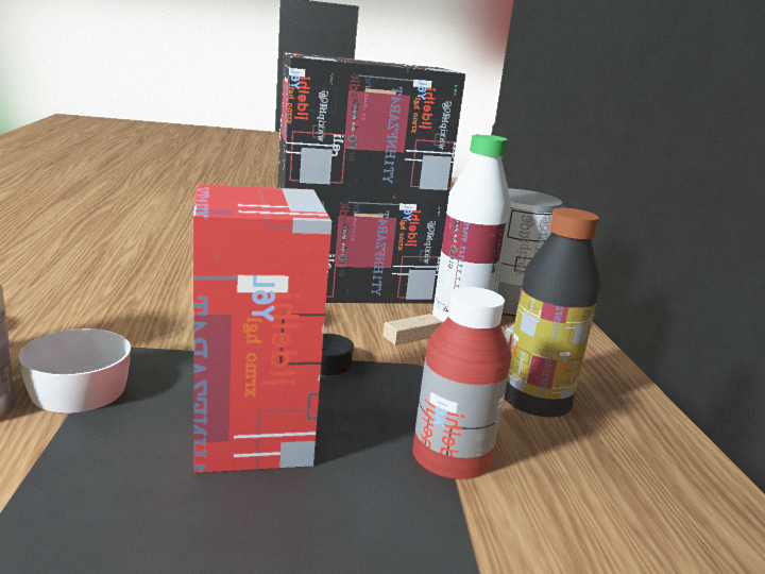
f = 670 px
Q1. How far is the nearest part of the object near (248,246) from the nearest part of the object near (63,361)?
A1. 5.0 centimetres

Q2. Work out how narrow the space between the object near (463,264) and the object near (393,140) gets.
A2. 1.6 centimetres

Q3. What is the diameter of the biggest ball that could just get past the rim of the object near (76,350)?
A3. 6.4 centimetres

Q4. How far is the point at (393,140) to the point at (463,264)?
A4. 12.4 centimetres

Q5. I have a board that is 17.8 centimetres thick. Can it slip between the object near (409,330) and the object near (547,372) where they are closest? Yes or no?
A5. no

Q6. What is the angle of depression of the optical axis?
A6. 21°

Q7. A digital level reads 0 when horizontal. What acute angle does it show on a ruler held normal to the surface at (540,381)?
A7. 0°

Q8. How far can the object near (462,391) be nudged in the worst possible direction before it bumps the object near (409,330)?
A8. 12.7 centimetres

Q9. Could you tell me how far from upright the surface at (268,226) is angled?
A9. 0°

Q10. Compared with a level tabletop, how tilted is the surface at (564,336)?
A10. 90°

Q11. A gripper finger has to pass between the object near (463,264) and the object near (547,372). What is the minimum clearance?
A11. 8.6 centimetres

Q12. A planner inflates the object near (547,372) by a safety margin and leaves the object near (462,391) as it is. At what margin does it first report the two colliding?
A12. 5.8 centimetres

